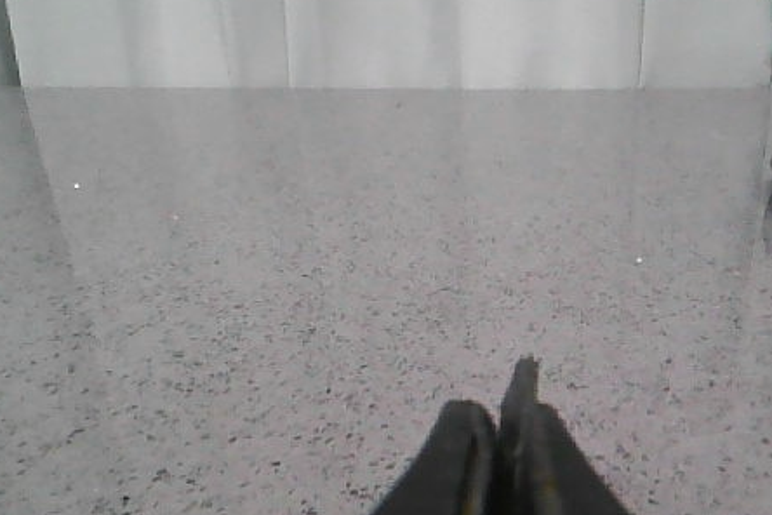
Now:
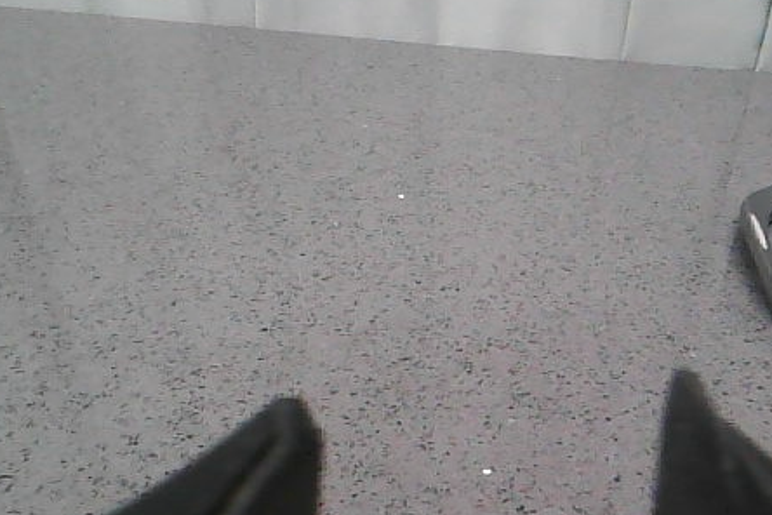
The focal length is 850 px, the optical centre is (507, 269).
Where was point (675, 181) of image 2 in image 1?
[702, 161]
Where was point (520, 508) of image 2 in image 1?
[571, 385]
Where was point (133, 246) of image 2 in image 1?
[176, 230]
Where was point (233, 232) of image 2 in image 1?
[272, 216]
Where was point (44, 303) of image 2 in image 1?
[91, 271]
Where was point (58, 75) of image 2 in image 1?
[106, 129]
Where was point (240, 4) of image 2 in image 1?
[275, 67]
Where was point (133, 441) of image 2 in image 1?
[177, 358]
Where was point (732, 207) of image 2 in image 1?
[762, 175]
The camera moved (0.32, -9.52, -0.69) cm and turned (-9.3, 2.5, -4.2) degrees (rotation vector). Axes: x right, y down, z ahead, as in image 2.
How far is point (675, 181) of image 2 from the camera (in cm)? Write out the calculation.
Same point in image 1: (702, 161)
Lens distortion: small
With the camera's turn undone = (702, 161) rotated by (9.3, -2.5, 4.2) degrees = (682, 32)
Disparity in y = 32 − 181 = -149 px
Pixels from centre = 32 − 269 = -237 px
Depth = (focal length × move down − pixels from centre × move ahead) / disparity = (850 × (-9.52) − (-237) × (-0.69)) / (-149) = (-8092 − 163.53) / (-149) = -8255.53 / (-149) = 55.4 cm
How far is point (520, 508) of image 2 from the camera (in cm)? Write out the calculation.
Same point in image 1: (571, 385)
Lens distortion: small
With the camera's turn undone = (571, 385) rotated by (9.3, -2.5, 4.2) degrees = (530, 249)
Disparity in y = 249 − 508 = -259 px
Pixels from centre = 249 − 269 = -20 px
Depth = (focal length × move down − pixels from centre × move ahead) / disparity = (850 × (-9.52) − (-20) × (-0.69)) / (-259) = (-8092 − 13.8) / (-259) = -8105.8 / (-259) = 31.3 cm
